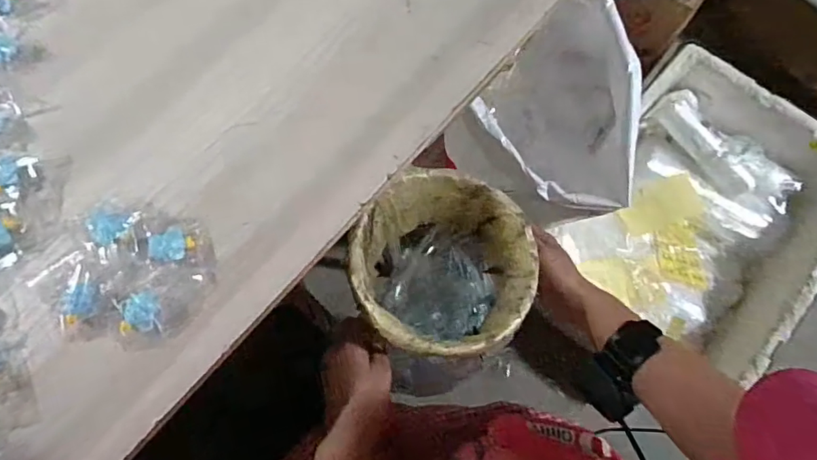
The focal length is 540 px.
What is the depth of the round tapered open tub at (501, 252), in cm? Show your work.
Opposite edges: (347, 262), (538, 262)
True span ≈ 20.0 cm
Span in pixels = 538 - 347 = 191 px
Depth = focal length * true span / span in pixels = 540 * 20.0 / 191 = 56.5 cm
